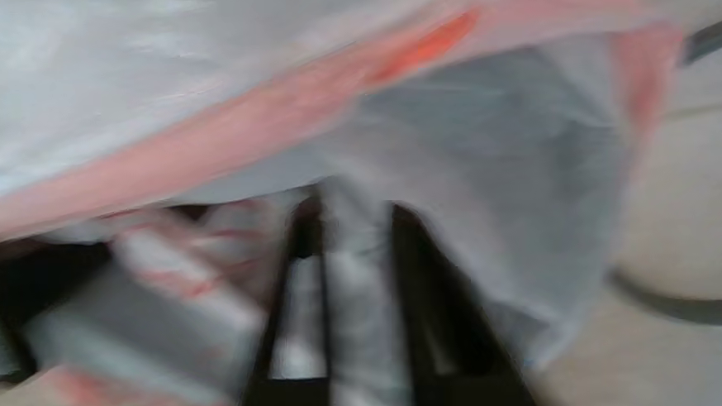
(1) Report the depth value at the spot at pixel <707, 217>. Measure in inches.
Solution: 19 in
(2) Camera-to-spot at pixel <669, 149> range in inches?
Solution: 18 in
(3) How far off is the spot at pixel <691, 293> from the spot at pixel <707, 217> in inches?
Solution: 3 in
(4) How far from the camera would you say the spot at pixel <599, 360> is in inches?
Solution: 21 in
